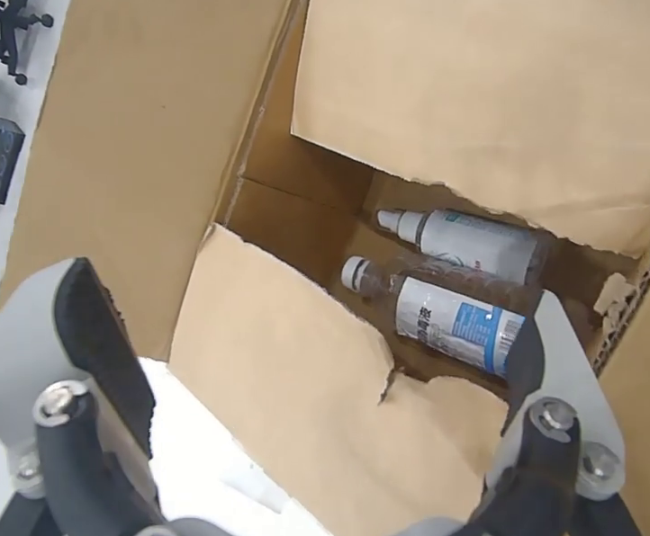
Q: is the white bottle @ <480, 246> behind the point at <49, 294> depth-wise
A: yes
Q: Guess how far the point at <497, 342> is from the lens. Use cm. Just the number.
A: 27.6
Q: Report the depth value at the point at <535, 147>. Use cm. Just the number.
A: 20.3
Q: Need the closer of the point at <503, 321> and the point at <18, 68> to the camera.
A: point at <503, 321>
